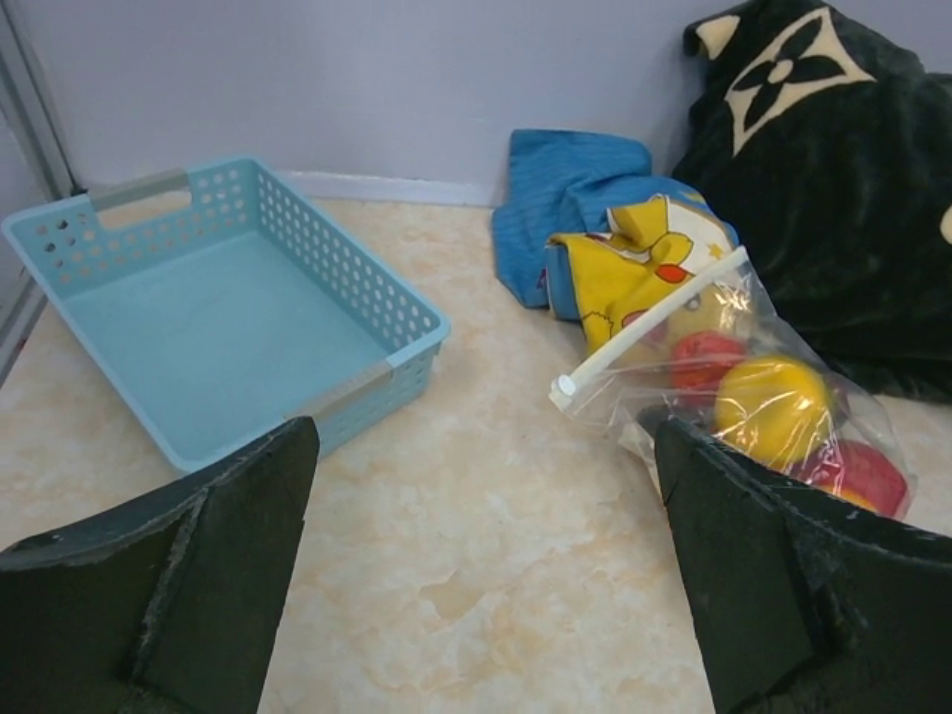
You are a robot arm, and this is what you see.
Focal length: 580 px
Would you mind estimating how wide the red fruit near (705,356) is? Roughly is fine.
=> 5 cm
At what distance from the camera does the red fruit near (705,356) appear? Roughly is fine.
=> 44 cm
